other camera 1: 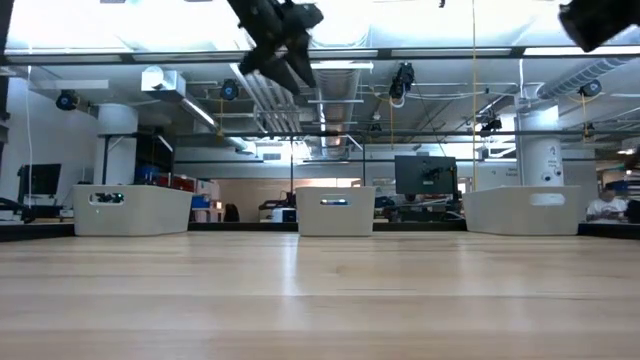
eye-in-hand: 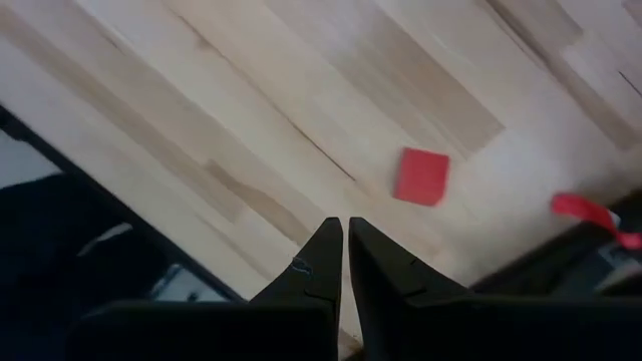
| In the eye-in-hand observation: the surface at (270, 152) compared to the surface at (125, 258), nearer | the surface at (270, 152) |
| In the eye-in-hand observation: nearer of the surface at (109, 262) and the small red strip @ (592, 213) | the small red strip @ (592, 213) |
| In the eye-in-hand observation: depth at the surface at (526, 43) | 0.178m |
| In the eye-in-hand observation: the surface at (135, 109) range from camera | 0.266m |
